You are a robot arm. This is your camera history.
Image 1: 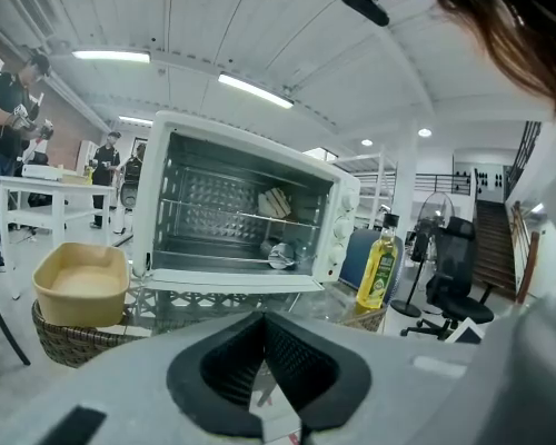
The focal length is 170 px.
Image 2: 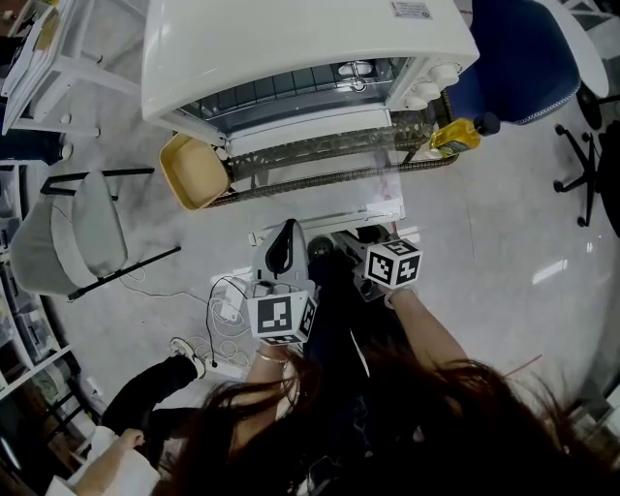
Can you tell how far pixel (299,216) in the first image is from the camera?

roughly 43.4 centimeters

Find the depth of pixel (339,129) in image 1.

roughly 330.3 centimeters

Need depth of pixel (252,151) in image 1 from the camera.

roughly 26.0 centimeters

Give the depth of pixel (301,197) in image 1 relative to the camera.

roughly 44.0 centimeters

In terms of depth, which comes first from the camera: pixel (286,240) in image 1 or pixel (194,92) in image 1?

pixel (286,240) in image 1

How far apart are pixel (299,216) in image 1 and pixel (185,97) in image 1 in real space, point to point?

roughly 411.8 centimeters

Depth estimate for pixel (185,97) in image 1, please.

roughly 280.9 centimeters

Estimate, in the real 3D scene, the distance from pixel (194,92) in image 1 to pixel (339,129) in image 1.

roughly 313.1 centimeters

